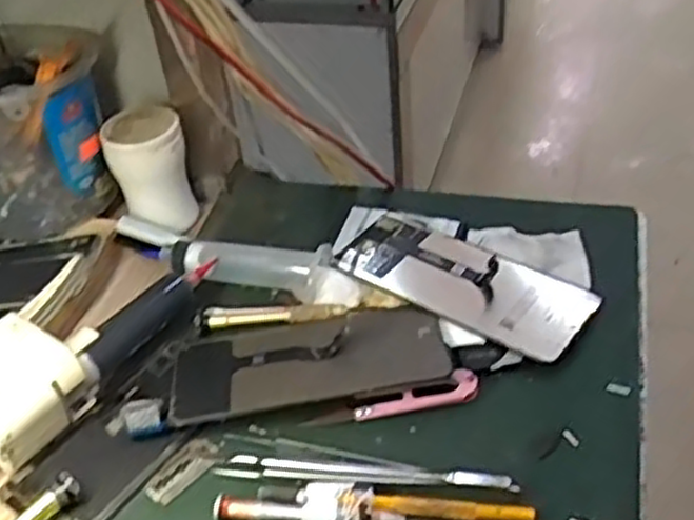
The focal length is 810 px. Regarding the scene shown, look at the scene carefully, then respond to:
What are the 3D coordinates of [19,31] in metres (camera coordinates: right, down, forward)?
(-0.243, -0.170, 0.599)

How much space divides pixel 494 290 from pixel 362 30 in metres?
0.790

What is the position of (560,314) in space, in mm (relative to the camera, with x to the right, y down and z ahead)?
(130, 33, 493)

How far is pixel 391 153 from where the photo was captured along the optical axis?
1376 mm

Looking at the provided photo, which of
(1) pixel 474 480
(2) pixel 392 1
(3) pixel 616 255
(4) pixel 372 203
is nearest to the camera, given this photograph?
(1) pixel 474 480

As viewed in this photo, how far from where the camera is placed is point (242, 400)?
0.455 m

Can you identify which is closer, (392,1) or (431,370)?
(431,370)

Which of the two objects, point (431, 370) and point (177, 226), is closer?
point (431, 370)

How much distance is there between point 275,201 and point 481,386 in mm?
232

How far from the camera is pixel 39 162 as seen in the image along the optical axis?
547 mm

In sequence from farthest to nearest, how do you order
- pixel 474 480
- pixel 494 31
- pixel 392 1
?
pixel 494 31, pixel 392 1, pixel 474 480

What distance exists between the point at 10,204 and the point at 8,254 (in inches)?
1.83

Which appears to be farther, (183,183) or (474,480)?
(183,183)

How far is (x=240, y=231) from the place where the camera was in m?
0.571

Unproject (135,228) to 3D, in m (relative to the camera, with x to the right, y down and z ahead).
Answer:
(-0.149, -0.022, 0.568)

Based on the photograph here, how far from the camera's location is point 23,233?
0.576 metres

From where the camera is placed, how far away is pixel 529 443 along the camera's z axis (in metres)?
0.431

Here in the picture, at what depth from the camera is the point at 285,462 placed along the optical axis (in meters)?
0.428

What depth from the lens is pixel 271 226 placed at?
22.40 inches

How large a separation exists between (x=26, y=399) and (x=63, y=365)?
26mm

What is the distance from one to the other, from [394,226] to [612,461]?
222mm

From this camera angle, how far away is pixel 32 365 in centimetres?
44.0

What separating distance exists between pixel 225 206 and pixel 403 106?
77.7 cm
